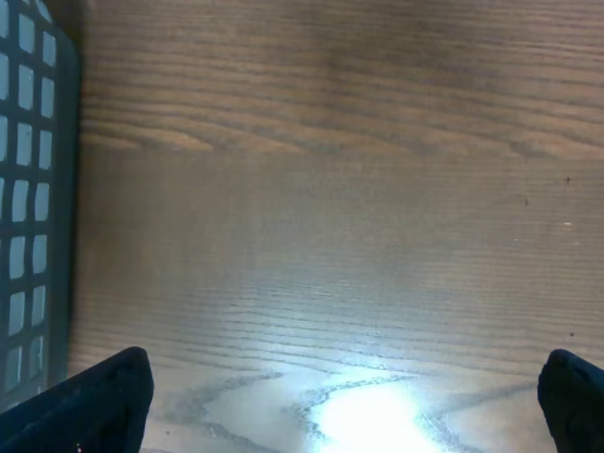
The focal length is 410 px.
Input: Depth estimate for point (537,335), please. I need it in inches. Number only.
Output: 12.4
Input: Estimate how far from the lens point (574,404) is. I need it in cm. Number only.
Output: 7.7
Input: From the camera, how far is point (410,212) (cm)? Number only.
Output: 32.7
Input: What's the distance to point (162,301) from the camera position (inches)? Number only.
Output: 13.9
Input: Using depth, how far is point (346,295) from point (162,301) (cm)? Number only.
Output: 15.3
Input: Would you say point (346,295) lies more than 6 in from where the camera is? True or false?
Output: True.
